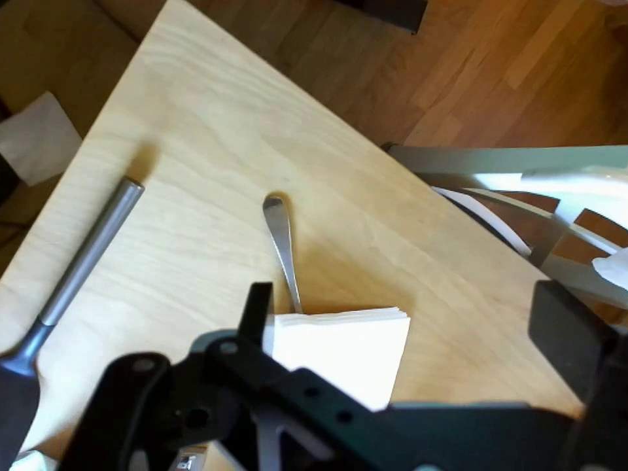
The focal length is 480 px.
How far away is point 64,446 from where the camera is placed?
0.532m

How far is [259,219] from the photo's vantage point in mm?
486

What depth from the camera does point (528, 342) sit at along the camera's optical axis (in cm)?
61.3

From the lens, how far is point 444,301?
564 mm

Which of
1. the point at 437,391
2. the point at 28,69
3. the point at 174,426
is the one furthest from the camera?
the point at 28,69

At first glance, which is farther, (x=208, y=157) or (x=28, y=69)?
(x=28, y=69)

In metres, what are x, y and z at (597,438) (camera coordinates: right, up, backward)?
(0.045, -0.032, -0.076)

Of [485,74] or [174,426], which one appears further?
[485,74]

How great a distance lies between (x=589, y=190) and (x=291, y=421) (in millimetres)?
359

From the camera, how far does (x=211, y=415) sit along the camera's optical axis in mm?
114

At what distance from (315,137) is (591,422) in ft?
1.349

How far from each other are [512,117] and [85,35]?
1091 millimetres

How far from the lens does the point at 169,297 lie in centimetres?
49.7

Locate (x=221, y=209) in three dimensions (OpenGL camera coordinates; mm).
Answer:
(-92, 26, -475)

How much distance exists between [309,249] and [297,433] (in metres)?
0.423

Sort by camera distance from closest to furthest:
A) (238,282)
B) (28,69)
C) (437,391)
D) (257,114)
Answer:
(257,114) → (238,282) → (437,391) → (28,69)

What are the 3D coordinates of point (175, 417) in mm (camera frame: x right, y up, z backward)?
(-31, -41, -109)

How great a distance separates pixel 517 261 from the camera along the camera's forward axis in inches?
22.23

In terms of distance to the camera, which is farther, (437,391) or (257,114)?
(437,391)

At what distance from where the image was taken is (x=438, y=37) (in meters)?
1.217

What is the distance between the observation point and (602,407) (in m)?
0.086

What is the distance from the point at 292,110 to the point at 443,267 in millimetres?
246

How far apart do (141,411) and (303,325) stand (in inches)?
16.00
